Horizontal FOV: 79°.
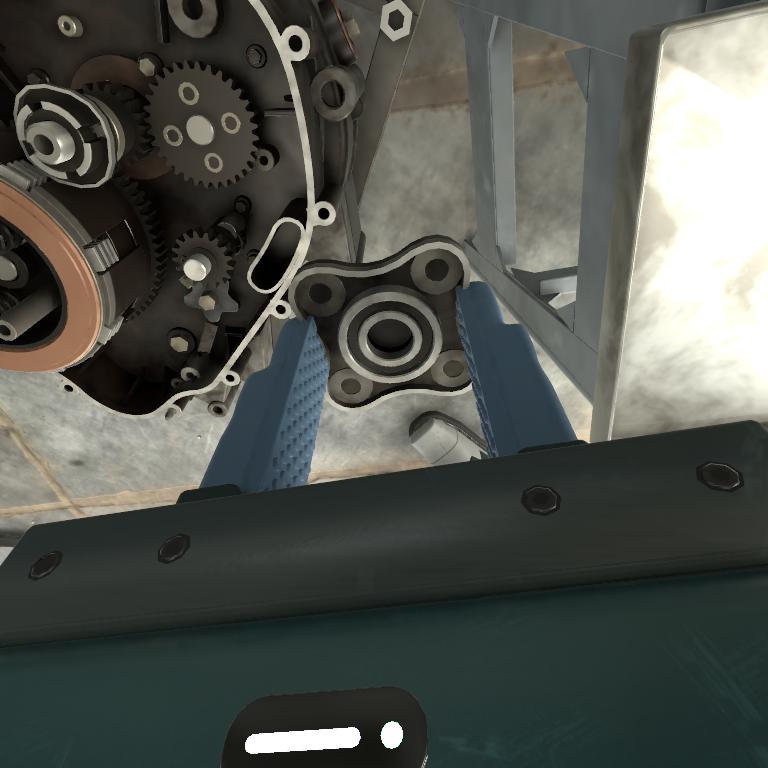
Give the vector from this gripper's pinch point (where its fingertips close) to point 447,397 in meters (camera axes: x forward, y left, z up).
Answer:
(0.738, -0.119, -0.044)

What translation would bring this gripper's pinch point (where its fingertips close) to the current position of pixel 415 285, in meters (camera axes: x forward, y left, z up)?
(-0.010, -0.008, 0.011)

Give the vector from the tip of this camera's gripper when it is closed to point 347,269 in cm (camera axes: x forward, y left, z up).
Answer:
(-1.5, 1.2, 1.5)

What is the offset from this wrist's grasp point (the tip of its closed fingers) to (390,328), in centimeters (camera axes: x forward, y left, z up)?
(0.2, 0.0, 0.0)

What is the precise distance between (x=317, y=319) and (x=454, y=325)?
0.044m

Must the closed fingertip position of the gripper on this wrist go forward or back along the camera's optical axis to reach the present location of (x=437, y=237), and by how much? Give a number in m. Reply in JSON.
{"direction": "back", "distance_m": 0.018}

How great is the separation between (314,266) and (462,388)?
0.064 metres

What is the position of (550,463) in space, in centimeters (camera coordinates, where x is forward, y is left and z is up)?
(6.3, -2.2, -1.1)

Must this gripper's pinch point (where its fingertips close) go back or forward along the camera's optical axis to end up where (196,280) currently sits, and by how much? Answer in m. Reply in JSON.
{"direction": "forward", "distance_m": 0.092}

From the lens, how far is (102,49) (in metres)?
0.240

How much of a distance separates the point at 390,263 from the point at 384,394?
0.157ft

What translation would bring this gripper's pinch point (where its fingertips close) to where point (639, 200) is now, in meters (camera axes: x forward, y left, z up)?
(0.022, -0.093, 0.050)

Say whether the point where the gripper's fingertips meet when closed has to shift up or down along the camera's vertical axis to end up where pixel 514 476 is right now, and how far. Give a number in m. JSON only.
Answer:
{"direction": "down", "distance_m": 0.031}

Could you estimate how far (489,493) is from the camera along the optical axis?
6.1 cm

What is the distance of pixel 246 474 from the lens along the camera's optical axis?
0.306 feet

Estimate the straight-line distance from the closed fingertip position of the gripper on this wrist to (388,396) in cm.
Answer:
2.6

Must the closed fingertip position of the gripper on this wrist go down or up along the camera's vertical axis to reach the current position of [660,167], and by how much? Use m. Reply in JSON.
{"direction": "up", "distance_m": 0.069}

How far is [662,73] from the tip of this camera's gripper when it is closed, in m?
0.138

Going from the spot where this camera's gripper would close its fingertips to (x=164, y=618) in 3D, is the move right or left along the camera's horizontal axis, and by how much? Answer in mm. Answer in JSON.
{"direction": "left", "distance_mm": 29}

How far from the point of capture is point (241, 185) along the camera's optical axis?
27.7cm
